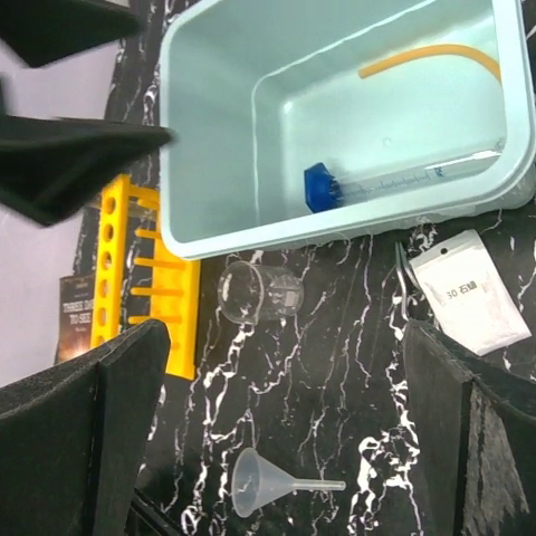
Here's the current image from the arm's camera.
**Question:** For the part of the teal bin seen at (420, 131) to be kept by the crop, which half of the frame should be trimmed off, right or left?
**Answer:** left

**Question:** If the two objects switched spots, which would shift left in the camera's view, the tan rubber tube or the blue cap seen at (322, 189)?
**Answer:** the tan rubber tube

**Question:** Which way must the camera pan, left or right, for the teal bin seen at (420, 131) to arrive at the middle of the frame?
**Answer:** right

